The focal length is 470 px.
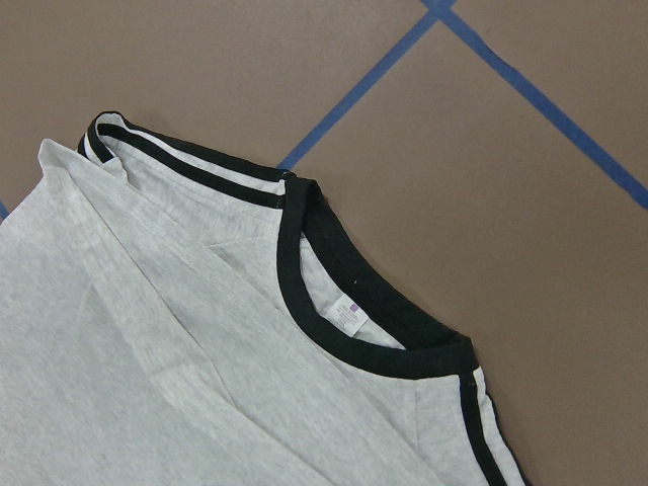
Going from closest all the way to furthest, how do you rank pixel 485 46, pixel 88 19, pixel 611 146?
pixel 611 146
pixel 485 46
pixel 88 19

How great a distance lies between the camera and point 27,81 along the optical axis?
1.448 ft

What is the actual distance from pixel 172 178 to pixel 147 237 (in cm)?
5.2

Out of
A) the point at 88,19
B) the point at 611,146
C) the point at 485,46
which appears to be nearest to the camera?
the point at 611,146

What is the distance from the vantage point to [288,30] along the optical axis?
37.1cm

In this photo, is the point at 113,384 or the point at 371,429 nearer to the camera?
the point at 371,429

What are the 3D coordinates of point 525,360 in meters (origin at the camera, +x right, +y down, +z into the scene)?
(0.134, 0.080, 0.313)

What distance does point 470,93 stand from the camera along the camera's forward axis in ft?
1.09

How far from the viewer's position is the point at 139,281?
0.37 meters

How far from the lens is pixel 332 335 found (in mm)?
346

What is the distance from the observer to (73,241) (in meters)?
0.39

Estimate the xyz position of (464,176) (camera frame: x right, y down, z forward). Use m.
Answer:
(0.098, -0.046, 0.330)

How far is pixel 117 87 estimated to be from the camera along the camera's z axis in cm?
41.0

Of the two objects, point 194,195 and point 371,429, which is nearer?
point 371,429

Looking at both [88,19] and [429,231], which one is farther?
[88,19]

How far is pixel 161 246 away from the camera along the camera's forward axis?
1.223ft

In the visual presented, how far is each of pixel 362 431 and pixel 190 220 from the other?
0.685 ft

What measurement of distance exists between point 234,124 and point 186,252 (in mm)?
110

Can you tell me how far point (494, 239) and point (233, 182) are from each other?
0.20 m

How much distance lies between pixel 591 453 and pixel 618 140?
7.99 inches

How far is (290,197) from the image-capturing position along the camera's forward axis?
0.36 meters

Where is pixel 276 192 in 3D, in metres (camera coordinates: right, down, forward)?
(-0.037, -0.038, 0.362)

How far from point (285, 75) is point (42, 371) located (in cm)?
31.0
